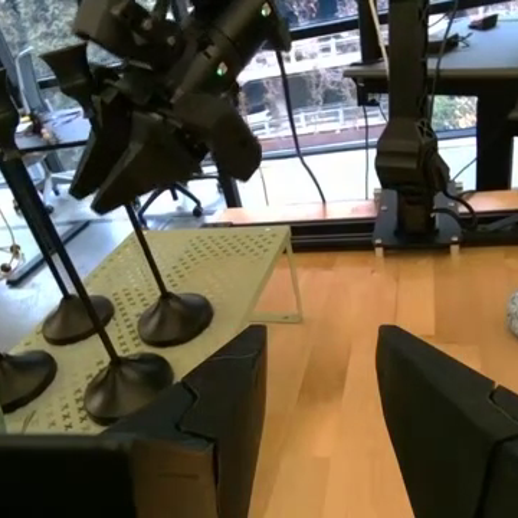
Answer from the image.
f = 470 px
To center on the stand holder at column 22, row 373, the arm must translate left.
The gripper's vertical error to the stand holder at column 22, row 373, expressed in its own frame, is 16 centimeters down.
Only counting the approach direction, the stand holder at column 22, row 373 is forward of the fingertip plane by 23 centimeters.
